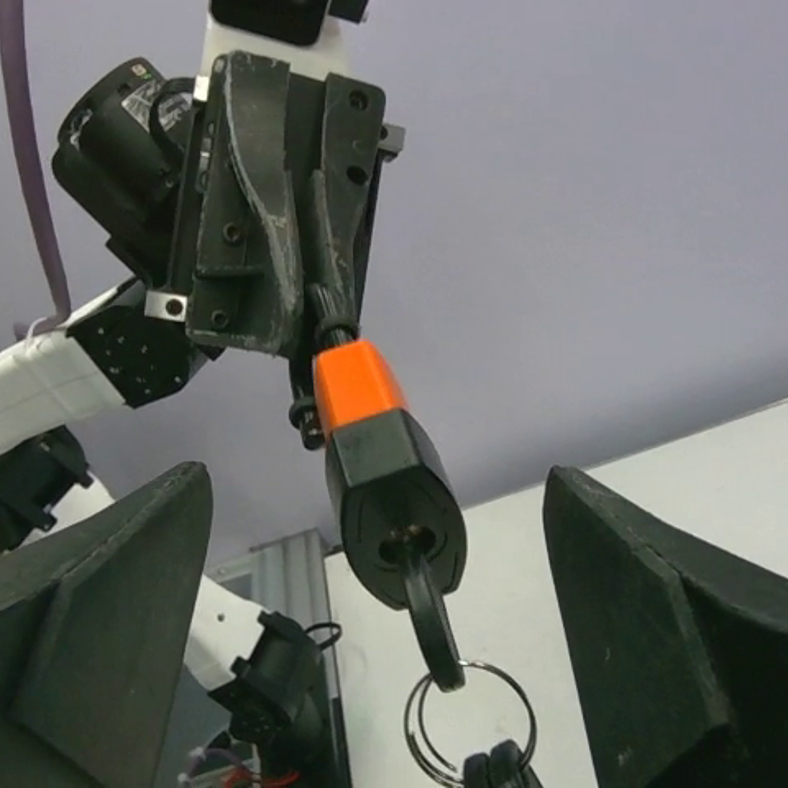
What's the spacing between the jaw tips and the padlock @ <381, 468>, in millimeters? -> The gap is 20 millimeters.
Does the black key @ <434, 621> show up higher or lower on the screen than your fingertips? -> The black key @ <434, 621> is lower in the camera image.
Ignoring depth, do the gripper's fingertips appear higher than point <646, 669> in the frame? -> Yes.
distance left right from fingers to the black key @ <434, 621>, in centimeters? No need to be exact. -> Something like 1 centimeter right.
